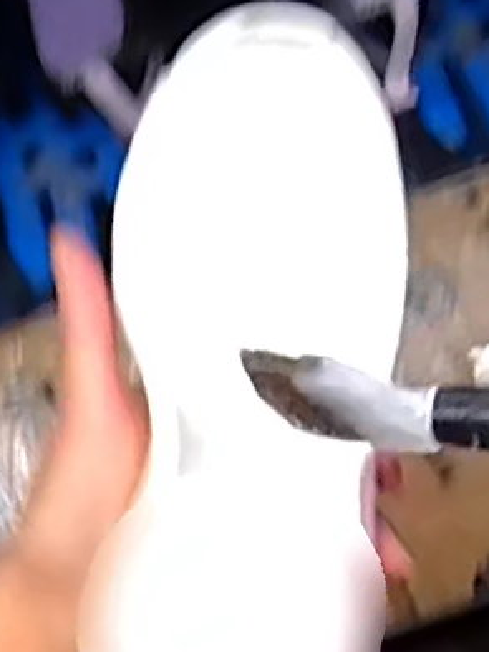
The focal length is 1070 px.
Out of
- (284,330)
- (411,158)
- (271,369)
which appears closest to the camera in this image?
(271,369)

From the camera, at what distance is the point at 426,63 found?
0.695 metres

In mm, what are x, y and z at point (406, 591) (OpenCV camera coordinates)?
(92, 149, 611)

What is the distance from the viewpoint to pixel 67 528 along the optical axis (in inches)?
12.86

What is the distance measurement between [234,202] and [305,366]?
6.0 cm

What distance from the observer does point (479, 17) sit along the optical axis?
0.696 m

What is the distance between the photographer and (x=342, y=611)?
32.3 cm

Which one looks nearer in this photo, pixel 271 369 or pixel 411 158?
pixel 271 369

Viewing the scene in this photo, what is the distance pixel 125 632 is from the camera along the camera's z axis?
12.79 inches

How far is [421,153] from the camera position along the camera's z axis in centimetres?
68.6

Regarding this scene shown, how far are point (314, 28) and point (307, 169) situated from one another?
0.134 ft

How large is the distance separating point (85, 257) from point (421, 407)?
4.52 inches

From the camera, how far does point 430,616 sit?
611 mm

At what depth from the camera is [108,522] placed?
327mm

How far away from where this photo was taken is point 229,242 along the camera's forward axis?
317 mm

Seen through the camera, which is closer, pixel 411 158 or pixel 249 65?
pixel 249 65

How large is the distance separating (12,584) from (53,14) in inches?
15.67

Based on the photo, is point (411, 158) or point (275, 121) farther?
point (411, 158)

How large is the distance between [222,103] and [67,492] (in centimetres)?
12.5

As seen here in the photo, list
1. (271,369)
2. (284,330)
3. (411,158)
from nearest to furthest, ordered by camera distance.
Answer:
(271,369), (284,330), (411,158)

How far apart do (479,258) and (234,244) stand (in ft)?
1.154

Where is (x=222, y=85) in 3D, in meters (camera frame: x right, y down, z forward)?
(-0.006, -0.070, 0.306)

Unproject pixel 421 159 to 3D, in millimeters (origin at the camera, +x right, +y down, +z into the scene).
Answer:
(115, -108, 687)
